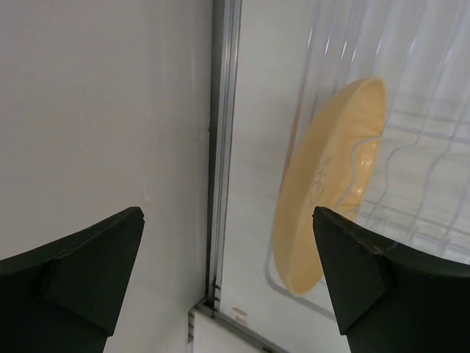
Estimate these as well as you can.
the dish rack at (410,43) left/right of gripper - right
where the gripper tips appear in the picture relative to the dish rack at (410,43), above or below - below
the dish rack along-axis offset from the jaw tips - 20.9 centimetres
